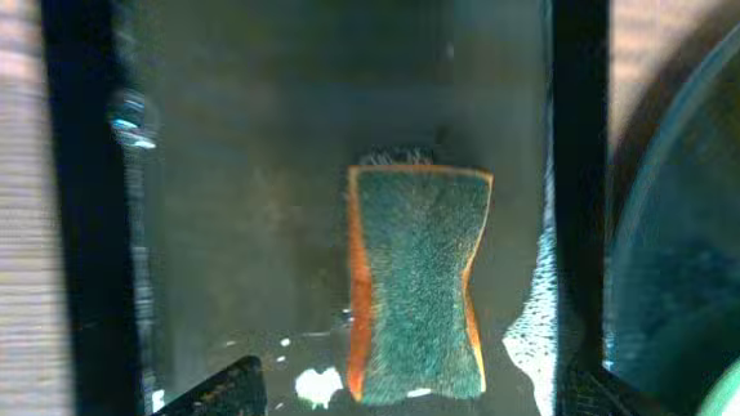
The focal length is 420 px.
In image coordinates, is the end effector's position right of the wet rectangular black tray @ (x=258, y=193)?
Answer:
yes
Looking at the picture, would you say the round tray @ (x=682, y=258) is left or right of the wet rectangular black tray @ (x=258, y=193)?
Answer:
right
Picture-wise, does getting the round tray @ (x=682, y=258) to the wet rectangular black tray @ (x=258, y=193) require moving it down or up?
Answer:
up
